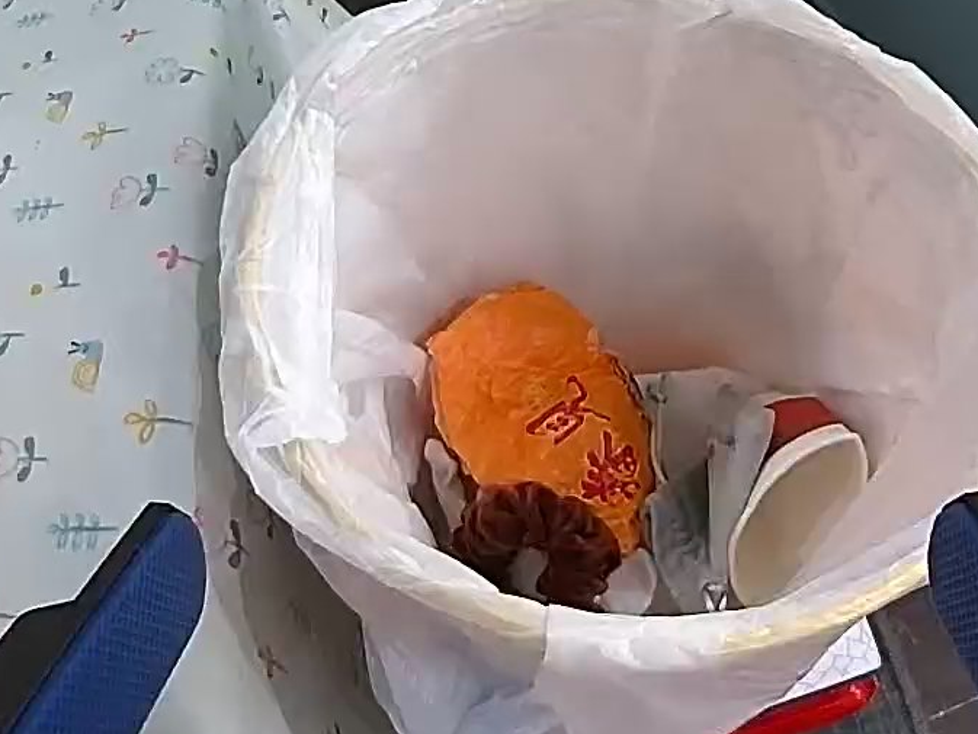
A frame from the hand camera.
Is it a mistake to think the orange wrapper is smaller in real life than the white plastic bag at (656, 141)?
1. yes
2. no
2.
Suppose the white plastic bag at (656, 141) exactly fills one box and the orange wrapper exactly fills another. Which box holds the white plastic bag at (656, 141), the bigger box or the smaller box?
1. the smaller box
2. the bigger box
2.
